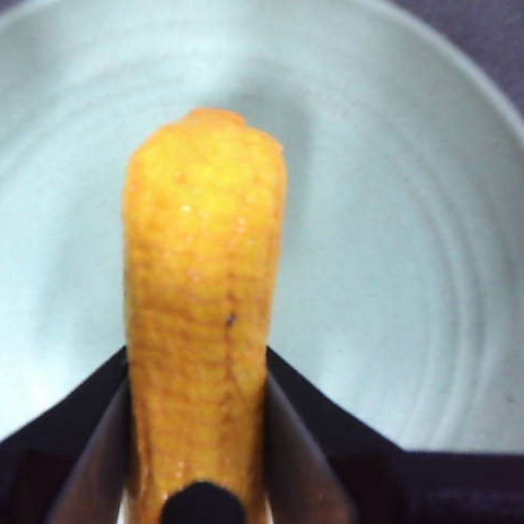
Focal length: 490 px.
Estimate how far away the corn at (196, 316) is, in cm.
9.9
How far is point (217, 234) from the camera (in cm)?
9.1
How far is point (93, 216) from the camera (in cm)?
14.9
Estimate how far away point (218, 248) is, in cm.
9.1
